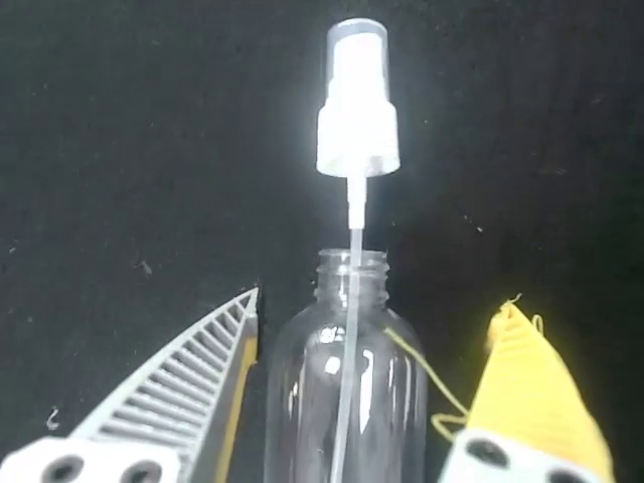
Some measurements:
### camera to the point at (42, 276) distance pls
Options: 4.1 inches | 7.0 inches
7.0 inches

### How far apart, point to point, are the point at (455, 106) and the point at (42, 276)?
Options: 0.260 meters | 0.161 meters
0.161 meters

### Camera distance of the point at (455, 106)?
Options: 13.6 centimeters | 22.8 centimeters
13.6 centimeters

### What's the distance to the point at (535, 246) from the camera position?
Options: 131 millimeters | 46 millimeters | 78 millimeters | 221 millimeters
131 millimeters

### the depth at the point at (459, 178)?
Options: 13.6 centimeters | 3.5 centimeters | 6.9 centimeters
13.6 centimeters

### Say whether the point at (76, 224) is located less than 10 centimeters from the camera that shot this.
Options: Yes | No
No

